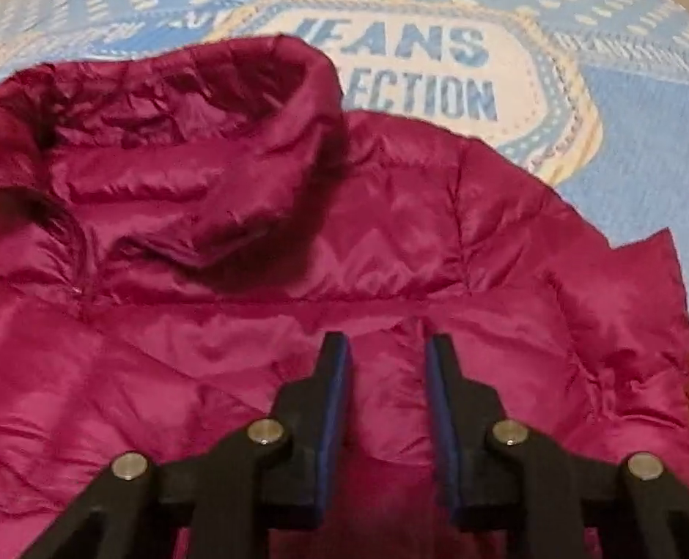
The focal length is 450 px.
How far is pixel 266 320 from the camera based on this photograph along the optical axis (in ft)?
0.509

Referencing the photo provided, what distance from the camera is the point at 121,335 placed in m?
0.155

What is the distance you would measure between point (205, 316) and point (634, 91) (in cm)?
36.2

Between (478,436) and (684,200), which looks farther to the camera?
(684,200)

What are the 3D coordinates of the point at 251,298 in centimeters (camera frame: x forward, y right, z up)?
(16.1, -3.4, -0.7)

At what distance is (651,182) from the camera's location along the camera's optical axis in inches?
8.97

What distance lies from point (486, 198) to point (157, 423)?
0.504 ft

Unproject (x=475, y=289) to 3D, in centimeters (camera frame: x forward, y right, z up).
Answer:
(16.1, 4.8, -0.4)

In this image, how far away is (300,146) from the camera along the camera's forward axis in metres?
0.151

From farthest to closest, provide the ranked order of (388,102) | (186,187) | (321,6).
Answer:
1. (321,6)
2. (388,102)
3. (186,187)

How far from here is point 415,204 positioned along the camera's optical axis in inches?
7.03

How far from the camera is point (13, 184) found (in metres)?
0.159

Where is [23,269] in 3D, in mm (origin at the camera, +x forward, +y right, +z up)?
(168, -148, 0)

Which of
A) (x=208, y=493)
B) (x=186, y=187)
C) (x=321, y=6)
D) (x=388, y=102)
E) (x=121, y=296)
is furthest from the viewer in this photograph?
(x=321, y=6)

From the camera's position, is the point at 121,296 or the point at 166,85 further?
the point at 166,85

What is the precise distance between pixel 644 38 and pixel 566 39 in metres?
0.136

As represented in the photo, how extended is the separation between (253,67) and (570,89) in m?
0.238

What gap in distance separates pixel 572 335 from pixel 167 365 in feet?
0.437

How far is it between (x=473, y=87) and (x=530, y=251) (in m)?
0.173

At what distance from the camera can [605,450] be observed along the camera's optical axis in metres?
0.112

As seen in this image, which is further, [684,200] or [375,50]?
[375,50]

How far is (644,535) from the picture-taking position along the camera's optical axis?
0.047 metres

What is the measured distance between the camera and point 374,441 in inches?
4.75
